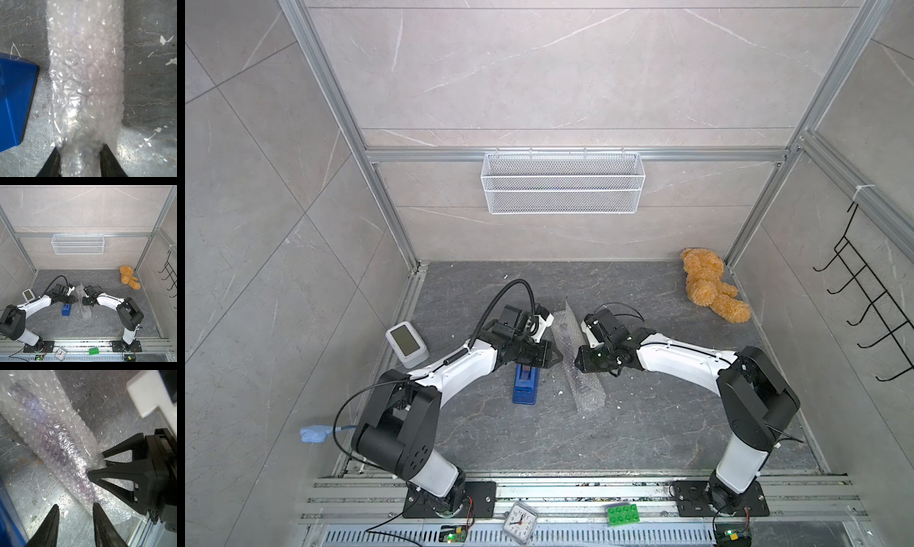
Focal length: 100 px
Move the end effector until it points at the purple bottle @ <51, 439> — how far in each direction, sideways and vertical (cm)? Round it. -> 3 to the left; 5 up
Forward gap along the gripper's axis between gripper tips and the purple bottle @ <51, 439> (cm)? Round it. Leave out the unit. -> 7
